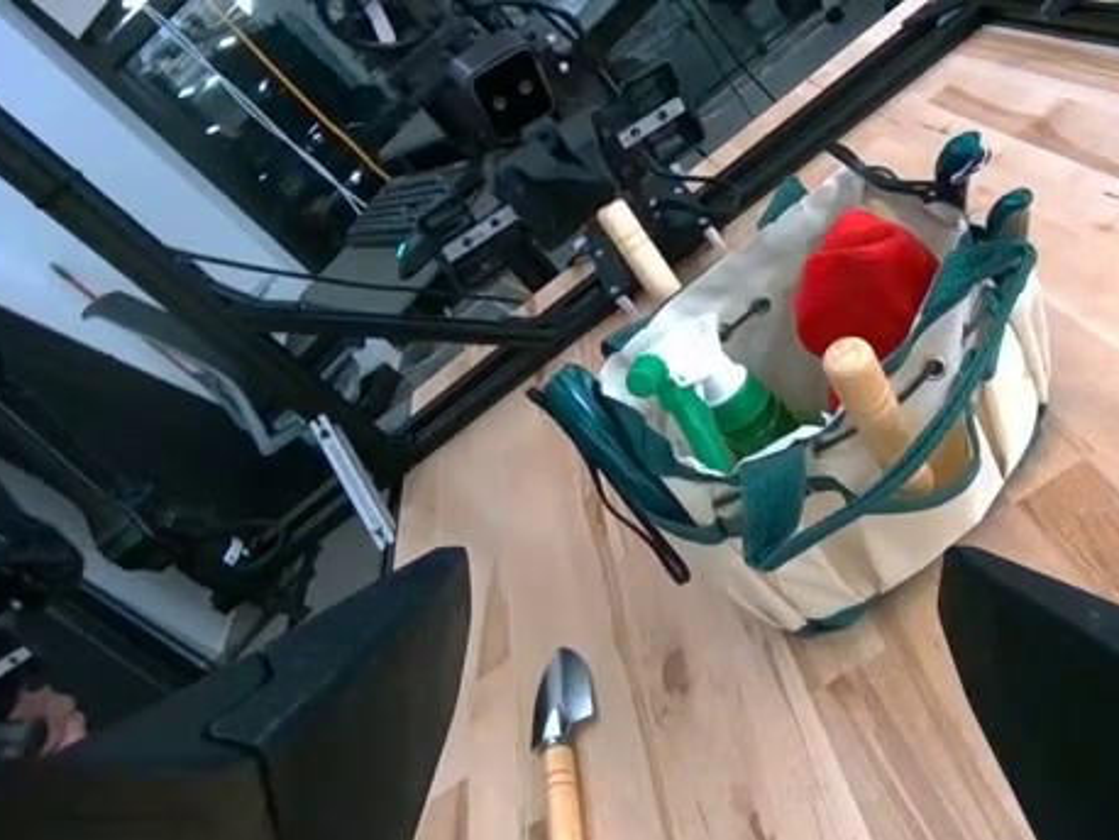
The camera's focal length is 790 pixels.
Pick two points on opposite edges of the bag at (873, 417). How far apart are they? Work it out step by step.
Actual size: about 17.9 cm
Endpoints: (739, 251), (964, 530)
Apparent size = sqrt((964 - 739)^2 + (530 - 251)^2) = 358 px
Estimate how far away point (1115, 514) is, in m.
0.346
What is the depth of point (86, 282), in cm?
294.5
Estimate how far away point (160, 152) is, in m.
3.316
